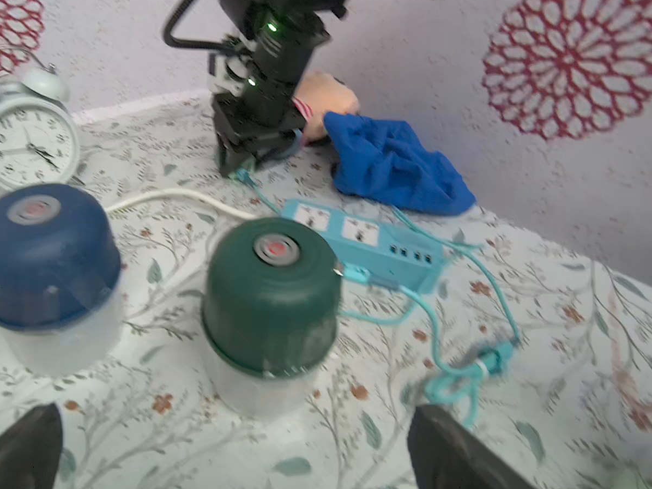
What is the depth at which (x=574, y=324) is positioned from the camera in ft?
1.292

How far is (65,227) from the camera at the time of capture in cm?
19.3

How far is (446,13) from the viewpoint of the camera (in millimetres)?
528

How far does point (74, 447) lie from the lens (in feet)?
0.692

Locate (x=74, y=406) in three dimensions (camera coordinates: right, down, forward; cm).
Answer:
(-17.1, 10.4, 22.6)

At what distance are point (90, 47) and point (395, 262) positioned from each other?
0.549 meters

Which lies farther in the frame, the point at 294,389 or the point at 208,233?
the point at 208,233

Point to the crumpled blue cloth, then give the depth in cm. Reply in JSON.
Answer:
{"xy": [391, 164], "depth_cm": 46.6}

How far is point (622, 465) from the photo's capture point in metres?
0.303

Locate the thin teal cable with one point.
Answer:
(477, 362)

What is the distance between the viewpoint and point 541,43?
487 millimetres

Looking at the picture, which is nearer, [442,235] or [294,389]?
[294,389]

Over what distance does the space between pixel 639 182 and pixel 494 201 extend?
141 millimetres

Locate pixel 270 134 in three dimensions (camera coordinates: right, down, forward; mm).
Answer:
(-63, -112, 389)

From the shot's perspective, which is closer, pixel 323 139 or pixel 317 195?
pixel 317 195

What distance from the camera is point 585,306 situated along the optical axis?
415 millimetres

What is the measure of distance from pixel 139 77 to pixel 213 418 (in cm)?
57.8

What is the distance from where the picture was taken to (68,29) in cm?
46.4

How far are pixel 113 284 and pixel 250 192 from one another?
24.1cm
